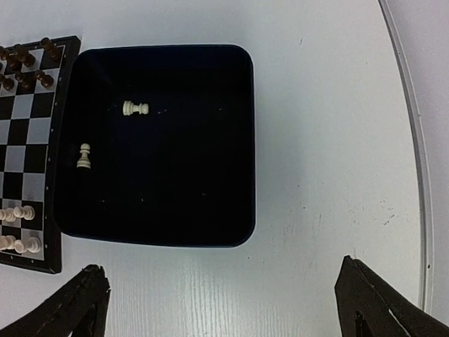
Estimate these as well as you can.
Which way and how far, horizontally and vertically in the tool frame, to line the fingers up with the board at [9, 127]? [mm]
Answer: 258 mm to the left; 30 mm down.
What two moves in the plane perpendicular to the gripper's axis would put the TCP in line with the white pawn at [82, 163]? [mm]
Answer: 145 mm to the left; 61 mm down.
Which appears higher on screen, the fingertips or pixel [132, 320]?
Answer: The fingertips.
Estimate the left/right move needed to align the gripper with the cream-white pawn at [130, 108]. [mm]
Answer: 97 mm to the left.
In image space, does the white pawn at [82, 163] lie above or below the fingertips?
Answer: Above.
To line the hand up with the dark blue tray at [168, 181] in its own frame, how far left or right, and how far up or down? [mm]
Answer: 53 mm to the left; 82 mm down.
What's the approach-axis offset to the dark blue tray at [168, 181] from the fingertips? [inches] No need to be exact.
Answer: 7 in.
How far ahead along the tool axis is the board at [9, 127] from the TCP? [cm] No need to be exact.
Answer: 20 cm.
